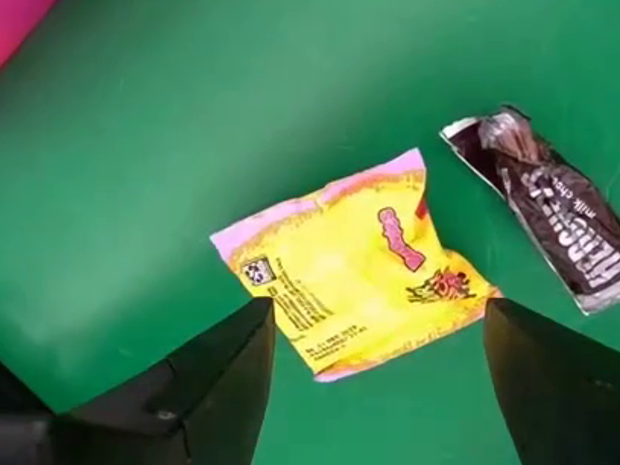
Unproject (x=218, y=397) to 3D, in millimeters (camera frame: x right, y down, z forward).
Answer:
(-13, 23, 69)

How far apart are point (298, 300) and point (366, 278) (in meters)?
0.025

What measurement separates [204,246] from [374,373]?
3.28 inches

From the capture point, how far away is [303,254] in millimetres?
161

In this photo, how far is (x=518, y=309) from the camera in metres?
0.096

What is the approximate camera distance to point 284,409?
0.204 m

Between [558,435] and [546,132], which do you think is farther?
[546,132]

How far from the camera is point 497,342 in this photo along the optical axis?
9.6 cm

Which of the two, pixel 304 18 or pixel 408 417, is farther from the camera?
pixel 408 417

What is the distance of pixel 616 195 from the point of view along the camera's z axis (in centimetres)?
16.6

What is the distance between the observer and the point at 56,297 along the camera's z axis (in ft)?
0.670

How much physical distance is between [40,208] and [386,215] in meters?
0.137

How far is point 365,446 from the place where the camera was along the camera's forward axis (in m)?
0.203

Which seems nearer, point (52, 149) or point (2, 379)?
point (52, 149)

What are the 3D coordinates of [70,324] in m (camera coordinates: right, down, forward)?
(-0.100, 0.039, 0.207)

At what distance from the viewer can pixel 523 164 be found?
0.150 meters

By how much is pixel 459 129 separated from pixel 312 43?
5.8 cm
